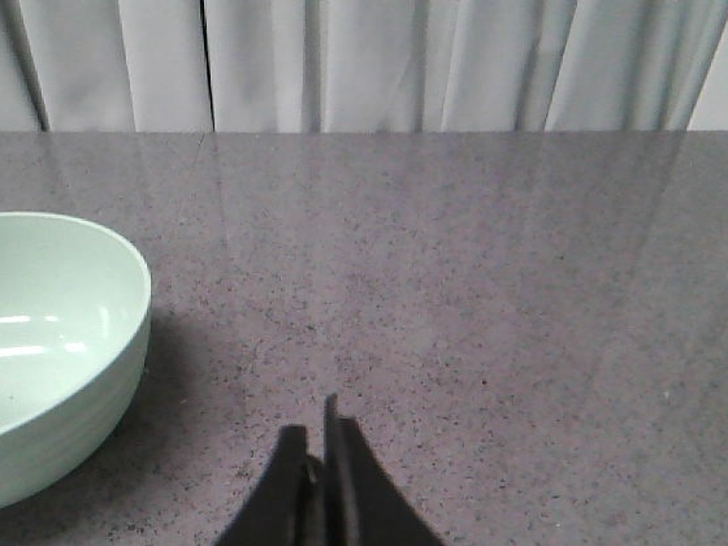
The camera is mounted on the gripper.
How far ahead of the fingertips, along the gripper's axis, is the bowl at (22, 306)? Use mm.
292
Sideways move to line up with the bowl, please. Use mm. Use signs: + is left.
192
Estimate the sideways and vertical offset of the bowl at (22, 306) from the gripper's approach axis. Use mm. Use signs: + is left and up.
[192, -82]
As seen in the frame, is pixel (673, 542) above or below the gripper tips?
below
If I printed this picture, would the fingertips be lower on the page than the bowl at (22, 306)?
yes
